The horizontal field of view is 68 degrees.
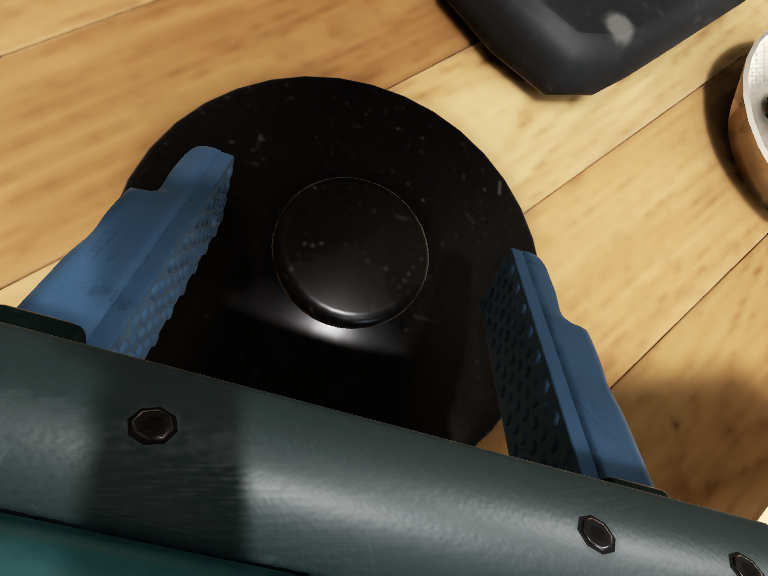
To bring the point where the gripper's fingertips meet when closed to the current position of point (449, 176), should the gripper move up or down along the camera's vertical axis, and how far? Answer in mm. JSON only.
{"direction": "up", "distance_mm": 27}

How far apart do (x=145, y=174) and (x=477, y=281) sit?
4.50 inches

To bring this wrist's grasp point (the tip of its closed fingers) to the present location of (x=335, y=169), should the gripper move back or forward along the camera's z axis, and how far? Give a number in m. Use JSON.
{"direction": "forward", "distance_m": 0.045}

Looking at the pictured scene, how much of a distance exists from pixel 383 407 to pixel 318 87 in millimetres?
116

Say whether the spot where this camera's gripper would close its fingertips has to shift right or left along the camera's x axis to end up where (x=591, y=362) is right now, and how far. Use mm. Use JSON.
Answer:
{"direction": "right", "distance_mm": 48}

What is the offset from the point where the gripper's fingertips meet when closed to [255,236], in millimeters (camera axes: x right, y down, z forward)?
(-36, -2, 30)

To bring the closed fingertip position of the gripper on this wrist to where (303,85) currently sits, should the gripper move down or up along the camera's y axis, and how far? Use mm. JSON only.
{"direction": "up", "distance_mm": 59}

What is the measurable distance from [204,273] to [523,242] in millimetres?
113

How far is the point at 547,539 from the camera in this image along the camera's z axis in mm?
63

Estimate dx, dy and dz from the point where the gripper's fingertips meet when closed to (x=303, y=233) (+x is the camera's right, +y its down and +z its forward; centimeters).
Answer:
(-2.0, -0.2, 2.1)

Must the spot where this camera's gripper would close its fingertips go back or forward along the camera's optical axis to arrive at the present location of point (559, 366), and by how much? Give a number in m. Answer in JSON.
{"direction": "back", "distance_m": 0.037}

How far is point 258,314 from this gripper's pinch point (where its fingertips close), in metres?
0.05

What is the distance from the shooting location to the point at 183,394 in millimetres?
62

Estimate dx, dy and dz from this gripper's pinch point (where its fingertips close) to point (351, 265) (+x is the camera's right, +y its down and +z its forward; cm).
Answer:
(-0.5, 0.7, 2.2)

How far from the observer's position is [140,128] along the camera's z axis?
210mm

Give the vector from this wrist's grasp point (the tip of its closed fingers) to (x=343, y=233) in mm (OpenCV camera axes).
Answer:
(-8, -2, 24)

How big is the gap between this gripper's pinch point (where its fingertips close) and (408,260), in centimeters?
3.1

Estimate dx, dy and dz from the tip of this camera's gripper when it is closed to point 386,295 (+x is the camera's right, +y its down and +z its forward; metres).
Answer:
(0.005, 0.017, 0.022)

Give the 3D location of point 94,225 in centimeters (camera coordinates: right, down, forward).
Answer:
(-9.9, -2.1, 19.5)

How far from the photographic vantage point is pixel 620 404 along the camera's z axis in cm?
22.8
